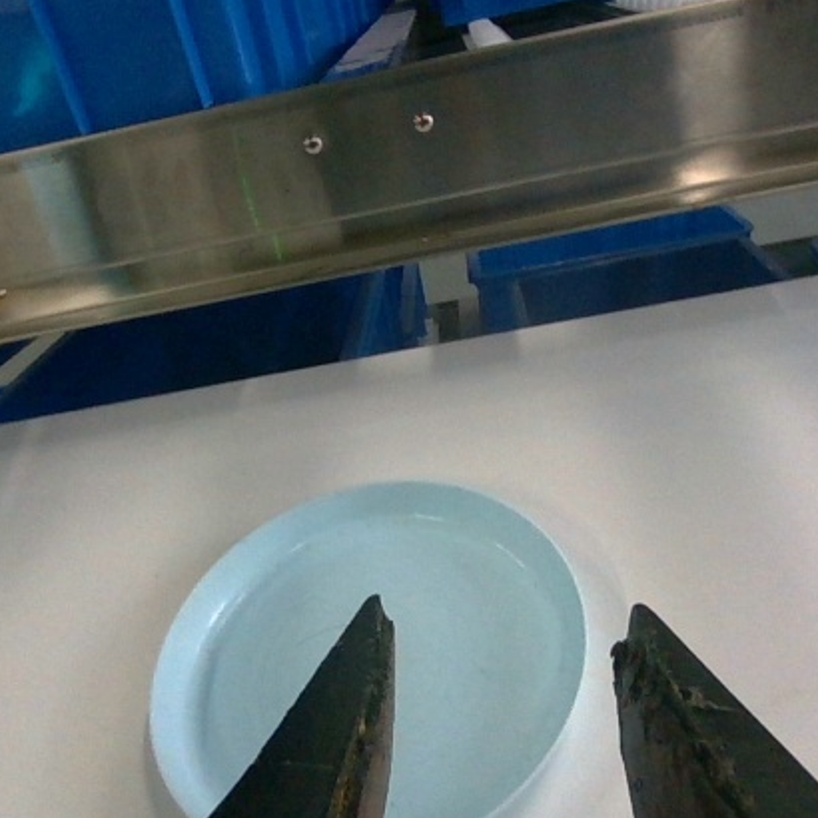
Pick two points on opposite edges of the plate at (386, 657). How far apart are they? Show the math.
True size: about 18.2 cm
Endpoints: (167, 642), (581, 672)
Size in the image = sqrt((581 - 167)^2 + (672 - 642)^2) = 415 px
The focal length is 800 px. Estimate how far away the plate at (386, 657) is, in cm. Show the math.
Distance = focal length * true size / size in the image = 800 * 18.2 / 415 = 35.1 cm
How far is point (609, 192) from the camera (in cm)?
42.4
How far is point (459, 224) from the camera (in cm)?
43.1
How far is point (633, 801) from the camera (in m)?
0.091
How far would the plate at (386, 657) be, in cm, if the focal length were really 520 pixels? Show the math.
Distance = focal length * true size / size in the image = 520 * 18.2 / 415 = 22.8 cm
